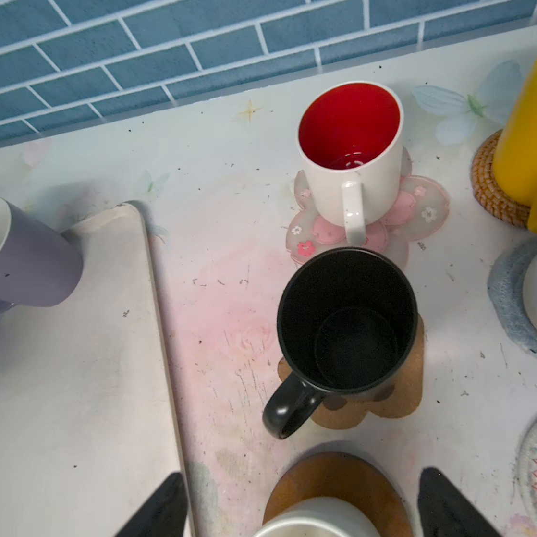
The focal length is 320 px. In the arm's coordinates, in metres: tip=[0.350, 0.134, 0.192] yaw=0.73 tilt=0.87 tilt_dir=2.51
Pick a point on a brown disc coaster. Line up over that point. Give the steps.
Brown disc coaster: pixel (333, 479)
Spot straight below the gripper: (350, 457)
Gap right in the picture ≈ -0.013 m
Gap up in the picture ≈ -0.015 m
Picture right, in the arm's axes = (cos(yaw), sin(yaw)) = (cos(0.73), sin(0.73)) = (0.745, 0.667)
Picture up, in the arm's axes = (-sin(yaw), cos(yaw)) = (-0.667, 0.745)
Move = gap right * picture right + gap up * picture up = -0.013 * (0.745, 0.667) + (-0.015) * (-0.667, 0.745) = (0.000, -0.020) m
Goal = tip + move = (0.350, 0.134) + (0.000, -0.020) = (0.350, 0.114) m
Distance to move = sqrt(0.000^2 + (-0.020)^2) = 0.02000 m
Lined up already (within 0.02 m)? 0.02000 >= 0.02, so no
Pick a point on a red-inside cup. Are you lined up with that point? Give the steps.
Red-inside cup: pixel (351, 149)
Spot straight below the gripper: (350, 457)
Gap right in the picture ≈ 0.018 m
Gap up in the picture ≈ 0.255 m
Picture right, in the arm's axes = (cos(yaw), sin(yaw)) = (cos(0.73), sin(0.73)) = (0.745, 0.667)
Picture up, in the arm's axes = (-sin(yaw), cos(yaw)) = (-0.667, 0.745)
Move = gap right * picture right + gap up * picture up = 0.018 * (0.745, 0.667) + 0.255 * (-0.667, 0.745) = (-0.157, 0.202) m
Goal = tip + move = (0.350, 0.134) + (-0.157, 0.202) = (0.193, 0.336) m
Distance to move = sqrt((-0.157)^2 + 0.202^2) = 0.256 m
Lined up (within 0.02 m)? 0.256 >= 0.02, so no
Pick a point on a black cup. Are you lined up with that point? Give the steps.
Black cup: pixel (346, 324)
Spot straight below the gripper: (350, 457)
Gap right in the picture ≈ 0.003 m
Gap up in the picture ≈ 0.098 m
Picture right, in the arm's axes = (cos(yaw), sin(yaw)) = (cos(0.73), sin(0.73)) = (0.745, 0.667)
Picture up, in the arm's axes = (-sin(yaw), cos(yaw)) = (-0.667, 0.745)
Move = gap right * picture right + gap up * picture up = 0.003 * (0.745, 0.667) + 0.098 * (-0.667, 0.745) = (-0.063, 0.075) m
Goal = tip + move = (0.350, 0.134) + (-0.063, 0.075) = (0.287, 0.209) m
Distance to move = sqrt((-0.063)^2 + 0.075^2) = 0.098 m
Lined up (within 0.02 m)? 0.098 >= 0.02, so no
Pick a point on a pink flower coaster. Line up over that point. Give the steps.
Pink flower coaster: pixel (413, 209)
Spot straight below the gripper: (350, 457)
Gap right in the picture ≈ 0.072 m
Gap up in the picture ≈ 0.202 m
Picture right, in the arm's axes = (cos(yaw), sin(yaw)) = (cos(0.73), sin(0.73)) = (0.745, 0.667)
Picture up, in the arm's axes = (-sin(yaw), cos(yaw)) = (-0.667, 0.745)
Move = gap right * picture right + gap up * picture up = 0.072 * (0.745, 0.667) + 0.202 * (-0.667, 0.745) = (-0.081, 0.199) m
Goal = tip + move = (0.350, 0.134) + (-0.081, 0.199) = (0.269, 0.333) m
Distance to move = sqrt((-0.081)^2 + 0.199^2) = 0.215 m
Lined up already (within 0.02 m)? 0.215 >= 0.02, so no
